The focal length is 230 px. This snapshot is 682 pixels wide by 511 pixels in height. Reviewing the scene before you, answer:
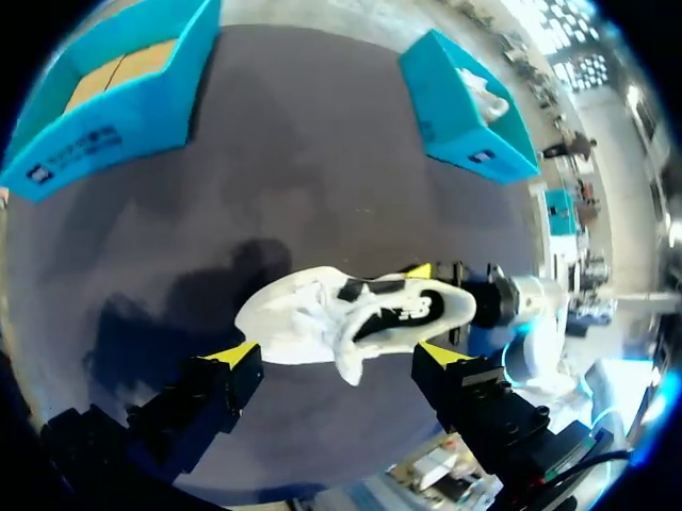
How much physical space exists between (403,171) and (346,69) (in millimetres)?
238

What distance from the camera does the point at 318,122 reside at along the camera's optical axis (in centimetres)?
29.4

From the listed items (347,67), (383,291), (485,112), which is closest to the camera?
(383,291)

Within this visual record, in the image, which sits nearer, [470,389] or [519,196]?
[470,389]

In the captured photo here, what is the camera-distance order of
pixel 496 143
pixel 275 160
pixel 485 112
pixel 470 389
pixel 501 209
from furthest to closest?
1. pixel 501 209
2. pixel 485 112
3. pixel 496 143
4. pixel 275 160
5. pixel 470 389

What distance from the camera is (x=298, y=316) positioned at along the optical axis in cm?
21.4

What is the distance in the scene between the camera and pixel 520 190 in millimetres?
591

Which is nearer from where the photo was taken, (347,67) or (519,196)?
(347,67)

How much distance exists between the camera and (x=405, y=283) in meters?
0.260

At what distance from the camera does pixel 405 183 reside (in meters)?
0.355

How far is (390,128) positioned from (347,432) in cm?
53.9

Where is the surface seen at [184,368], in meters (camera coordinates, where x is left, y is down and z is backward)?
(0.062, 0.044, -0.067)

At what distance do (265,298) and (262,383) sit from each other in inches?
5.21

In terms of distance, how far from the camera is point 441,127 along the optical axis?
327 mm

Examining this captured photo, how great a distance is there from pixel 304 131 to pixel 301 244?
16.6 centimetres

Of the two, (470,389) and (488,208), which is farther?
(488,208)

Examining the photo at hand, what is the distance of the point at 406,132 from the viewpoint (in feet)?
1.191

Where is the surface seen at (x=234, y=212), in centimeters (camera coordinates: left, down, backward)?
(12.7, -5.9, -25.0)

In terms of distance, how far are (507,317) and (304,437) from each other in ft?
1.160

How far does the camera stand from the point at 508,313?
0.242m

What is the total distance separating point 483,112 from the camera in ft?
1.326

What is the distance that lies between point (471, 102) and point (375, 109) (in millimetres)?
173

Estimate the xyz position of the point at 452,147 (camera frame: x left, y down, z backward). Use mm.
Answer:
(-205, -206, -335)
